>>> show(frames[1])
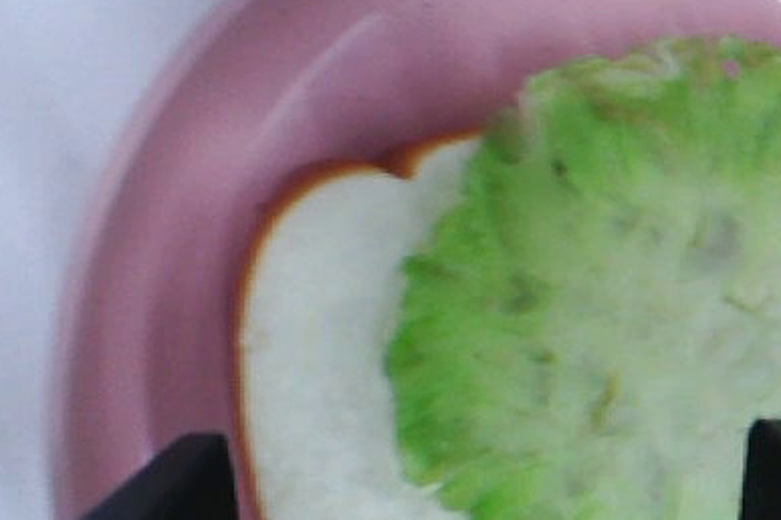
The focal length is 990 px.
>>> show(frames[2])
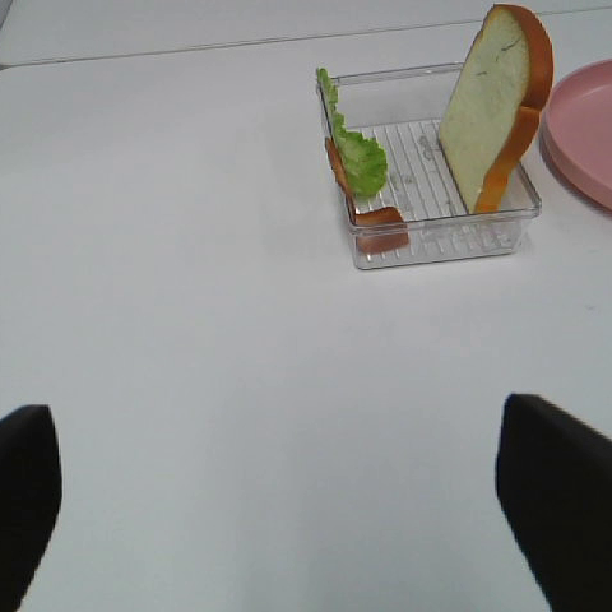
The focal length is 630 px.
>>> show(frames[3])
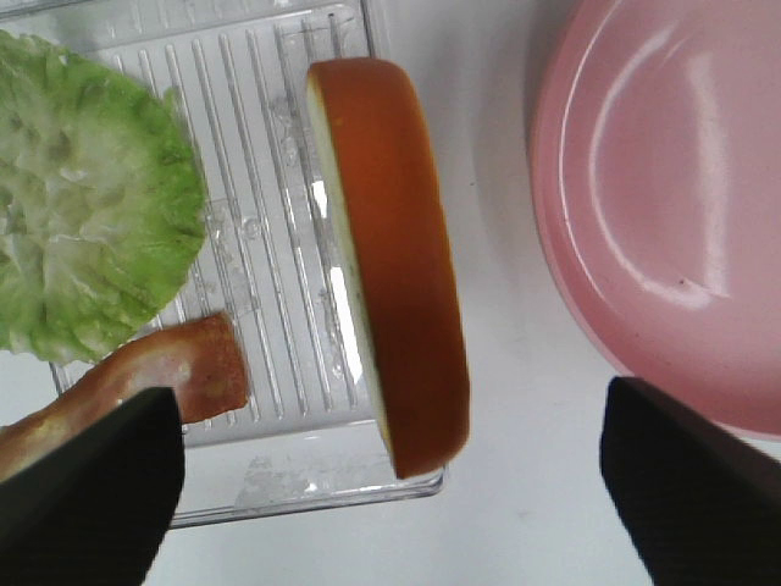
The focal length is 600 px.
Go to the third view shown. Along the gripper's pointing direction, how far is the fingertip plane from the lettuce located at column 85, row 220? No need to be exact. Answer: 5 inches
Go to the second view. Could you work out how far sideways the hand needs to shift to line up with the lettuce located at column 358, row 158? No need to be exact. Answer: 3 inches right
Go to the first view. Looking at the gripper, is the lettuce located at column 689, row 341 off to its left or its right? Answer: Right
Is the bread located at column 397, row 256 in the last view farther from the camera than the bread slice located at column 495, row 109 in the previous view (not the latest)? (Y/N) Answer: N
